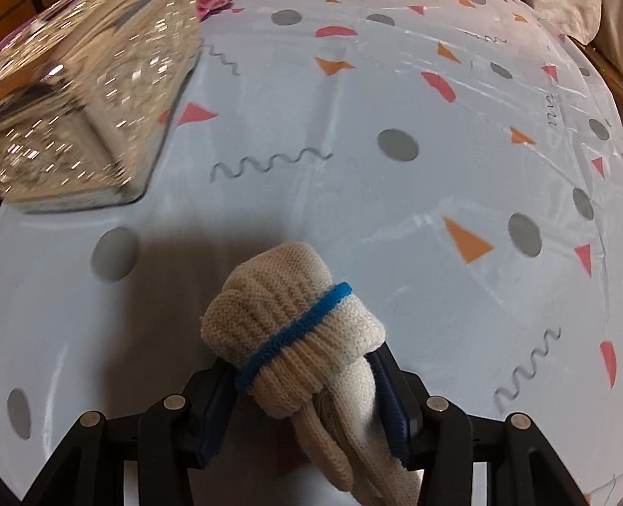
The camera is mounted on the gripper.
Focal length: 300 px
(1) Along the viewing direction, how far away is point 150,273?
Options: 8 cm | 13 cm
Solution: 13 cm
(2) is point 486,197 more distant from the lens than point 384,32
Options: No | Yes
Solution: No
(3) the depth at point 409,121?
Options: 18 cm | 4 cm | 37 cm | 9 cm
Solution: 18 cm
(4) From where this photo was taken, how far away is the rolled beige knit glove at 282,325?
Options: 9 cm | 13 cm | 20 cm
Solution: 9 cm
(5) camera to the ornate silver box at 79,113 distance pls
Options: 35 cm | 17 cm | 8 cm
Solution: 8 cm
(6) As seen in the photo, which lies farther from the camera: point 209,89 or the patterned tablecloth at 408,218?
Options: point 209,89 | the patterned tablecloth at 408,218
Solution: point 209,89
